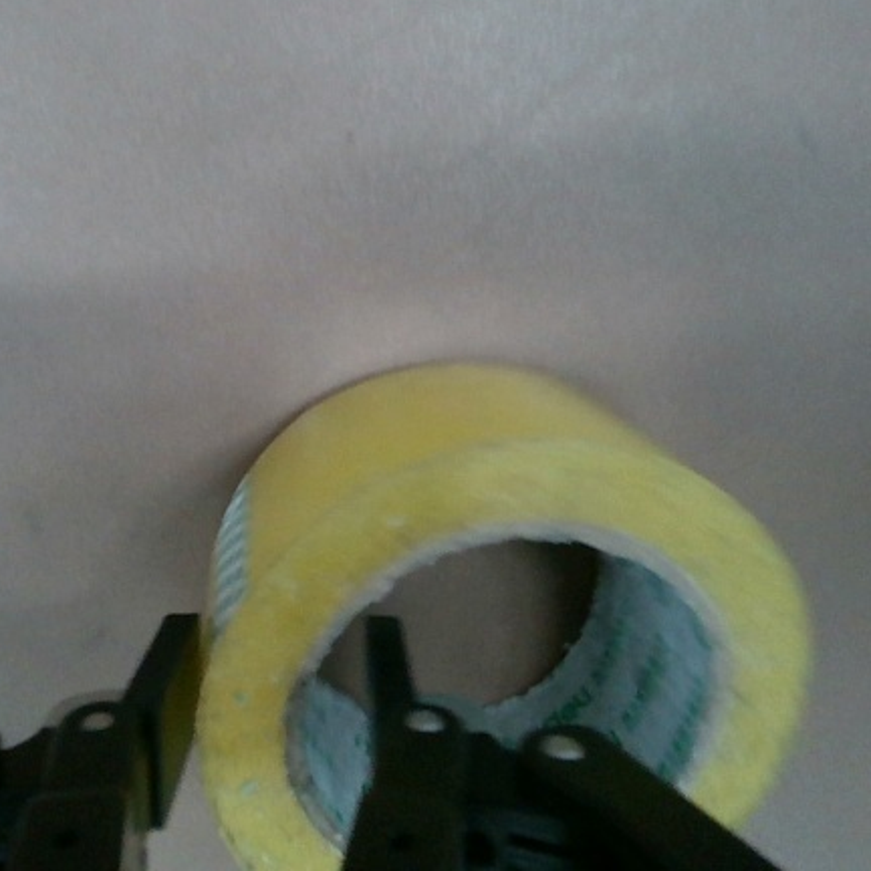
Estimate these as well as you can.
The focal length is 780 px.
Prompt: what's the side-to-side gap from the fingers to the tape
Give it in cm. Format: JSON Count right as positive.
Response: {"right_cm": 2.5}

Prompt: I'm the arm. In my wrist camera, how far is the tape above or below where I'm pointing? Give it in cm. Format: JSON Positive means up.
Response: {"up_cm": 5.4}

